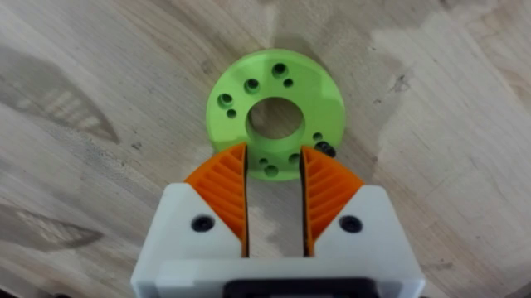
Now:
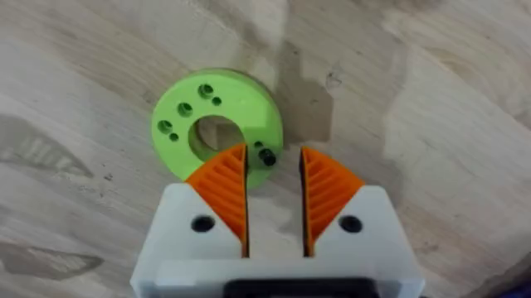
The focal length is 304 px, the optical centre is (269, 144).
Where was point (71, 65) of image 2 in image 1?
[130, 16]
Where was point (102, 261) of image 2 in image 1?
[102, 235]
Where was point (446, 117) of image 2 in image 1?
[497, 140]
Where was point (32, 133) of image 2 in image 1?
[63, 83]
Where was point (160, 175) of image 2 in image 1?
[195, 153]
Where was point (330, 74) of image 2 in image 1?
[401, 77]
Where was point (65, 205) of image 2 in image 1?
[77, 169]
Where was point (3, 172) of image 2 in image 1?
[15, 122]
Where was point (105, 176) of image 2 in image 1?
[133, 144]
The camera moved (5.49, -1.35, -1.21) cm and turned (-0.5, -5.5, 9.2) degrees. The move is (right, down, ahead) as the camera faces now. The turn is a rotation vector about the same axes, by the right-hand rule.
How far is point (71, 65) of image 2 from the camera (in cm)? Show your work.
Match in image 1: (130, 16)
Lens distortion: small
With the camera's turn undone = (130, 16) rotated by (0.5, 5.5, -9.2) degrees = (146, 39)
Disparity in x = 146 − 71 = 75 px
Pixels from centre = 146 − 269 = -123 px
Depth = (focal length × move right − pixels from centre × move ahead) / disparity = (304 × 5.49 − (-123) × (-1.21)) / 75 = (1668.96 − 148.83) / 75 = 1520.13 / 75 = 20.3 cm
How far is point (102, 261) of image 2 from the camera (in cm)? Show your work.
Match in image 1: (102, 235)
Lens distortion: small
With the camera's turn undone = (102, 235) rotated by (0.5, 5.5, -9.2) degrees = (154, 250)
Disparity in x = 154 − 102 = 52 px
Pixels from centre = 154 − 269 = -115 px
Depth = (focal length × move right − pixels from centre × move ahead) / disparity = (304 × 5.49 − (-115) × (-1.21)) / 52 = (1668.96 − 139.15) / 52 = 1529.81 / 52 = 29.4 cm
